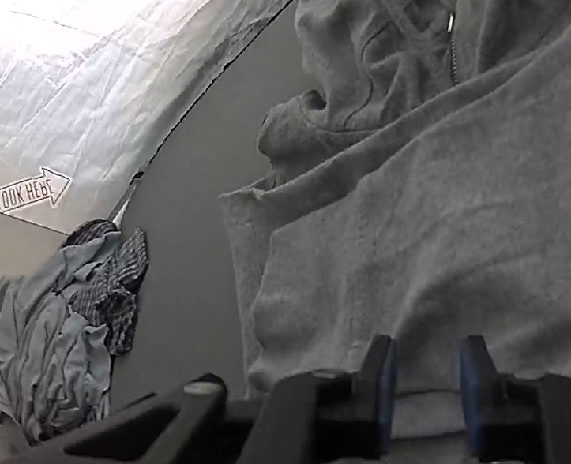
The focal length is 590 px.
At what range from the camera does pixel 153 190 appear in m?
0.766

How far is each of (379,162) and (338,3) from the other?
0.368 ft

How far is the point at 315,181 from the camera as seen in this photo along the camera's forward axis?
0.301 m

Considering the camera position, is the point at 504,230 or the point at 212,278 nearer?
the point at 504,230

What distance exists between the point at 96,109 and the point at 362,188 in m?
0.635

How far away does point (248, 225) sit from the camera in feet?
1.201

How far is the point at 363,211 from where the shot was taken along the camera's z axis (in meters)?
0.263

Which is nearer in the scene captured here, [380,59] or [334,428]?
[334,428]

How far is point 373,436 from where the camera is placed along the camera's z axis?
92mm

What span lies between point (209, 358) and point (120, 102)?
1.572 ft

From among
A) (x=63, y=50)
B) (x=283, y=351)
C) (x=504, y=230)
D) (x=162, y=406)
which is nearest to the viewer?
(x=162, y=406)

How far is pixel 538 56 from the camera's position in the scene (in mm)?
183

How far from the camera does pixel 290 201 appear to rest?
0.322 m

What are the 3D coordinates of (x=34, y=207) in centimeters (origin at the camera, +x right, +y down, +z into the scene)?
(-41.5, -3.5, 90.5)

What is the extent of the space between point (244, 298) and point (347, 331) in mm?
107

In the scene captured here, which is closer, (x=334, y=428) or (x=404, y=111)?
(x=334, y=428)

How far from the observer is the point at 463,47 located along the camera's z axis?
0.235 meters

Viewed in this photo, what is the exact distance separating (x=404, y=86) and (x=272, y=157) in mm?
128

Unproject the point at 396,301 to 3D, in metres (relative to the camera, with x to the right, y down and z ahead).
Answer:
(0.043, 0.027, 0.227)

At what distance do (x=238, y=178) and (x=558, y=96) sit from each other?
341mm

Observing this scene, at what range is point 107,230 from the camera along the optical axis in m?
0.862

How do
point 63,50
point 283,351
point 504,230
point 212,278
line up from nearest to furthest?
point 504,230 < point 283,351 < point 212,278 < point 63,50

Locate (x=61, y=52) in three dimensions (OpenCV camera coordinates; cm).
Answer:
(-30.0, -22.2, 70.6)
